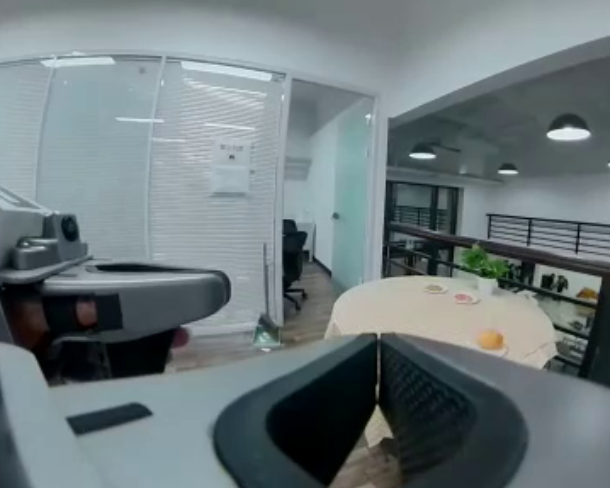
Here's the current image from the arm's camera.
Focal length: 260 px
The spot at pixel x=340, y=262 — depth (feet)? About 10.9 ft.
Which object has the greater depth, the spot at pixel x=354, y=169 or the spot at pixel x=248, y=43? The spot at pixel x=354, y=169.
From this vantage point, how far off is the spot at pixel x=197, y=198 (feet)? About 7.2 ft.
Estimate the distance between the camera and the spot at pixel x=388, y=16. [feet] About 7.0 ft.
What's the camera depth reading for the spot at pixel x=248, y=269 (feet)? About 7.8 ft.
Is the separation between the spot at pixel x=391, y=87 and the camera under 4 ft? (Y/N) N.
